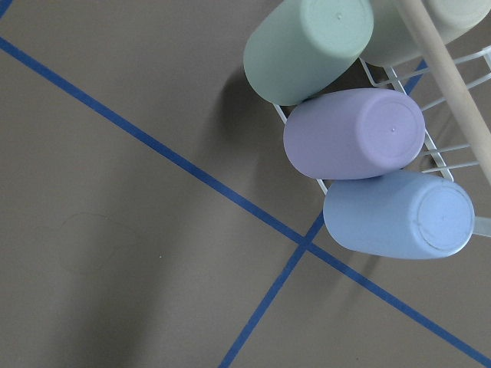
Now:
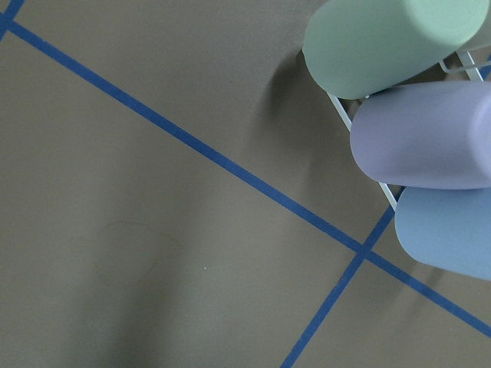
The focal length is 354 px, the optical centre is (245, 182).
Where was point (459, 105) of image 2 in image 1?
[353, 106]
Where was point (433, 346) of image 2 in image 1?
[369, 331]
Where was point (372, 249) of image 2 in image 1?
[313, 241]
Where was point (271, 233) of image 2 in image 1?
[222, 225]
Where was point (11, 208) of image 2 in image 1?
out of view
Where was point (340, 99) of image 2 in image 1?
[280, 106]
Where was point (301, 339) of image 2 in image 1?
[248, 324]
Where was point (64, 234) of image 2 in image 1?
[30, 224]
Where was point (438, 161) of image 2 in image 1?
[340, 153]
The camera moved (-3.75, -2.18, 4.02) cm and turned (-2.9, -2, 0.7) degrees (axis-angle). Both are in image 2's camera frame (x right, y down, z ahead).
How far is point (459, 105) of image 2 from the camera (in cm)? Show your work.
Same point in image 1: (353, 106)
Lens distortion: small
Without the rotation = (353, 106) rotated by (2.9, 2, -0.7) degrees = (367, 85)
Shift in x = 367 - 459 = -92 px
Pixels from centre = 367 - 245 = 122 px
Depth = (focal length * move right - pixels from centre * move ahead) / shift = (354 * (-3.75) - 122 * 4.02) / (-92) = (-1327.5 - 490.44) / (-92) = -1817.94 / (-92) = 19.8 cm
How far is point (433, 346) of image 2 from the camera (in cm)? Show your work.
Same point in image 1: (369, 331)
Lens distortion: small
Without the rotation = (369, 331) rotated by (2.9, 2, -0.7) degrees = (382, 311)
Shift in x = 382 - 433 = -51 px
Pixels from centre = 382 - 245 = 137 px
Depth = (focal length * move right - pixels from centre * move ahead) / shift = (354 * (-3.75) - 137 * 4.02) / (-51) = (-1327.5 - 550.74) / (-51) = -1878.24 / (-51) = 36.8 cm
